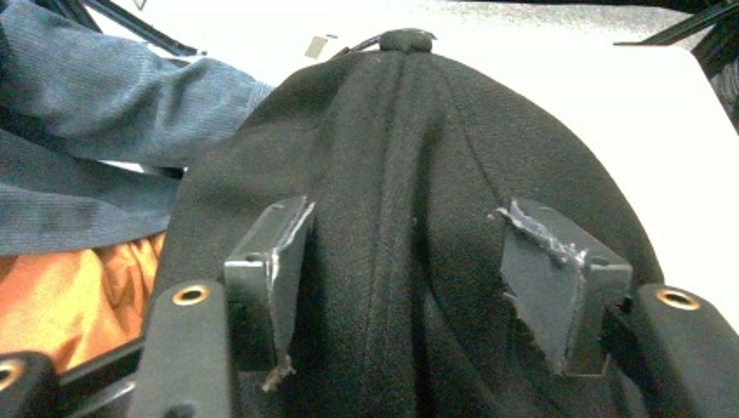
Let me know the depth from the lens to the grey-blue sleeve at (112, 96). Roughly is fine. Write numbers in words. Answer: Thirty-six centimetres.
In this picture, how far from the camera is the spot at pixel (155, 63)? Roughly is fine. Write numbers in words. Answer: Thirty-seven centimetres.
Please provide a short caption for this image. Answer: Gripper jaws over black fabric
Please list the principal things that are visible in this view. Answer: Black fabric item, gripper jaws, blue ribbed cloth, orange cloth, white surface
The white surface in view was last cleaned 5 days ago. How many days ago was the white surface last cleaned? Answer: The white surface was last cleaned 5 days ago.
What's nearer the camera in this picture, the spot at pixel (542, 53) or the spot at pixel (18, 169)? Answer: The spot at pixel (18, 169).
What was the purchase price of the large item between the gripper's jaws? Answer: The purchase price cannot be determined from the photo.
